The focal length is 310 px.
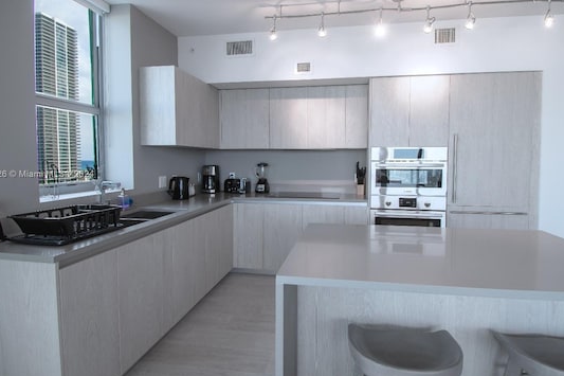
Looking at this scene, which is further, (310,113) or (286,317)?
(310,113)

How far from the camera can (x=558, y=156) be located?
2900 mm

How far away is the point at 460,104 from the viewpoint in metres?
2.99

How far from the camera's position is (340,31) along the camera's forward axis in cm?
317

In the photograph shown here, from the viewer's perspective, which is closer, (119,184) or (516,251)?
(516,251)

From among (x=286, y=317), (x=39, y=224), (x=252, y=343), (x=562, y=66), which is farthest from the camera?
(x=562, y=66)

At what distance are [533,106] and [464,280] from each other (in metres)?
2.75

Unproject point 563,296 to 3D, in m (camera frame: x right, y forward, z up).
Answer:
(0.95, 1.02, -0.36)

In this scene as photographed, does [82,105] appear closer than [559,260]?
No

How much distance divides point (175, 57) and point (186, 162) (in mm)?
1186

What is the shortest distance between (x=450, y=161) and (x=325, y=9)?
75.4 inches

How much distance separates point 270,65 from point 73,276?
266 cm

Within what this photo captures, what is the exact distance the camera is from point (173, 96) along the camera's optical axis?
2866mm

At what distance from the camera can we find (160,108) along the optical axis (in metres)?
2.88

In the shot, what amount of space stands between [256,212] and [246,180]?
28.1 inches

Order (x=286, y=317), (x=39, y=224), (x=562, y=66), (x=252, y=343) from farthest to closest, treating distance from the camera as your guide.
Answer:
1. (x=562, y=66)
2. (x=252, y=343)
3. (x=39, y=224)
4. (x=286, y=317)

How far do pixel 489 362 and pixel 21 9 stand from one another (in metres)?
3.11

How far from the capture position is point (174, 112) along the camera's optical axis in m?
2.87

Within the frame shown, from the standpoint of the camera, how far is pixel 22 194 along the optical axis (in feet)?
6.29

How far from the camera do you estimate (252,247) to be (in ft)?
11.6

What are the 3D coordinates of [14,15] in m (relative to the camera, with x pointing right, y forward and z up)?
(-1.53, 1.83, 0.99)

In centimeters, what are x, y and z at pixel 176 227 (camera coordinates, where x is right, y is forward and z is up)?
(-80, 244, -29)

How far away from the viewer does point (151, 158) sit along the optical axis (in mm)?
3090
